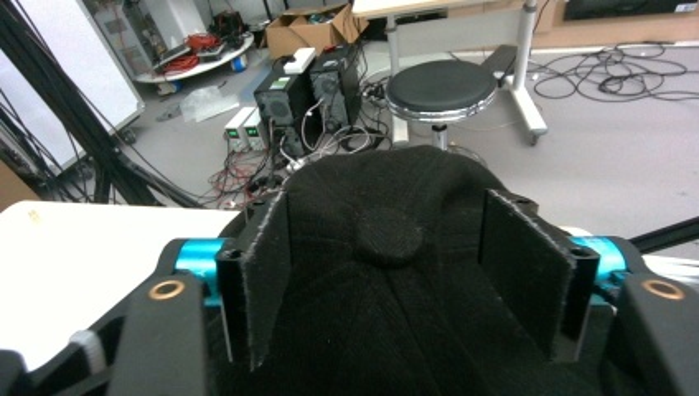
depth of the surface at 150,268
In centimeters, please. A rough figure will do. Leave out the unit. 48
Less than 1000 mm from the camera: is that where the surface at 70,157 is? No
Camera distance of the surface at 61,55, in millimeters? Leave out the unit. 1771
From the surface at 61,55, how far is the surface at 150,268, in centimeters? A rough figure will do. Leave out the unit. 192
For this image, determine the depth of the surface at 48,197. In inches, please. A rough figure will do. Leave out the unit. 71
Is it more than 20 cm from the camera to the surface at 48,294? Yes
